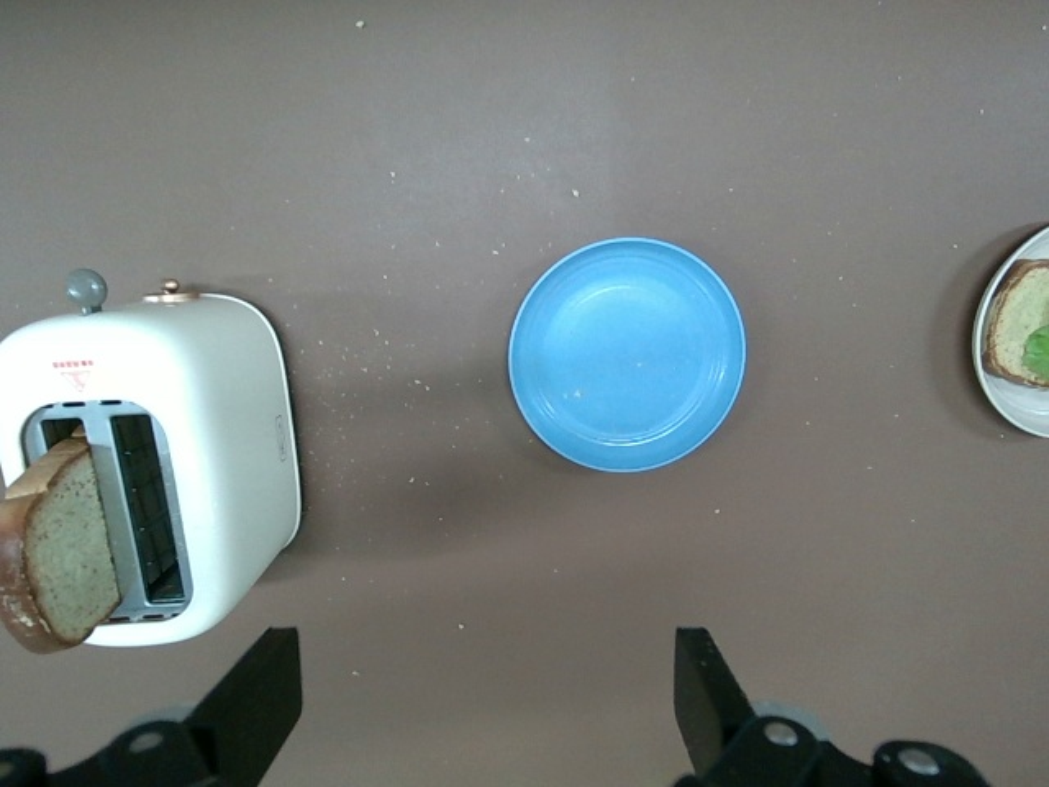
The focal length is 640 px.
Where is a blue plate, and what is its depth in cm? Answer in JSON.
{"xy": [628, 353], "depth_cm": 54.6}
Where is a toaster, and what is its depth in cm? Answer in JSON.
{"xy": [215, 410], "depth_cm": 40.7}
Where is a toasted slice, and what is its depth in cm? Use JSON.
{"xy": [63, 548], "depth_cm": 36.0}
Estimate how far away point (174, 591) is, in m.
0.423
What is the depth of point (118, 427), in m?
0.399
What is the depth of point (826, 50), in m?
0.505
